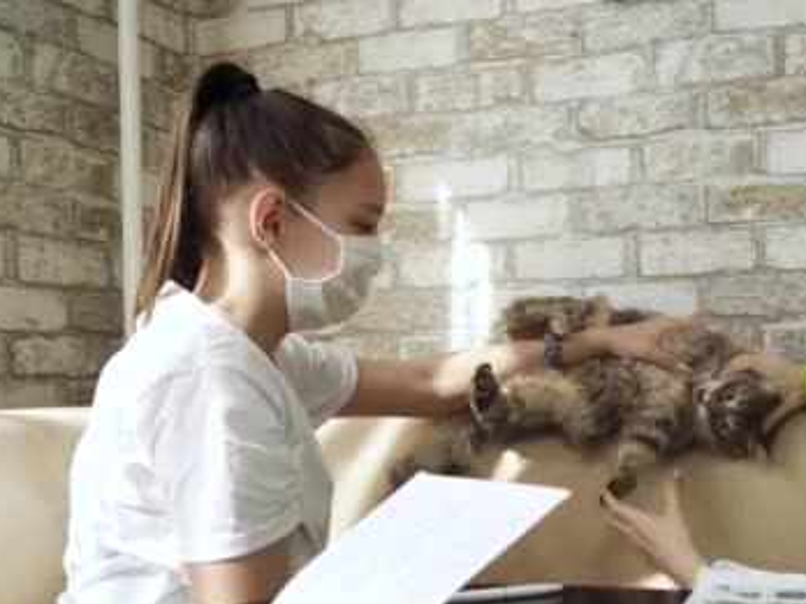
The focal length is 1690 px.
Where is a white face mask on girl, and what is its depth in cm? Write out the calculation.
Pixel: (334, 285)
Edge pixels: (295, 332), (367, 237)
Span in pixels = √((367 − 295)² + (332 − 237)²) = 119 px
True span ≈ 10.3 cm
Depth = focal length × true span ÷ span in pixels = 1690 × 10.3 ÷ 119 = 146.3 cm
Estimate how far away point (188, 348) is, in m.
1.296
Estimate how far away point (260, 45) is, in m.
2.175
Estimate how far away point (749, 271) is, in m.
1.904
